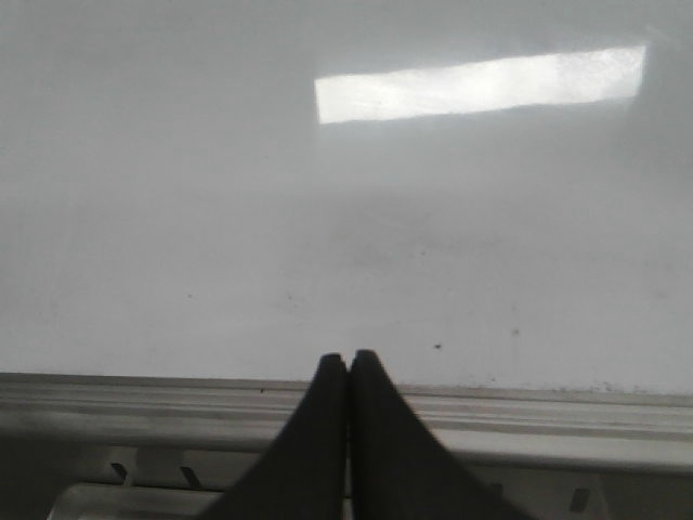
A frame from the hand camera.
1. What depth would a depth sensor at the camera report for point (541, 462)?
Around 0.198 m.
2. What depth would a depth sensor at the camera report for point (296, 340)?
Around 0.217 m.
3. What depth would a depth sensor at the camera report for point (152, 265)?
Around 0.234 m.
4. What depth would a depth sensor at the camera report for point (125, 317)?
Around 0.227 m.
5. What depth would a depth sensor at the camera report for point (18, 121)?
Around 0.262 m.
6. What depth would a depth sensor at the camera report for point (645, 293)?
Around 0.210 m.
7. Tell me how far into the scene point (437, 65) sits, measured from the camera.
Around 0.255 m.
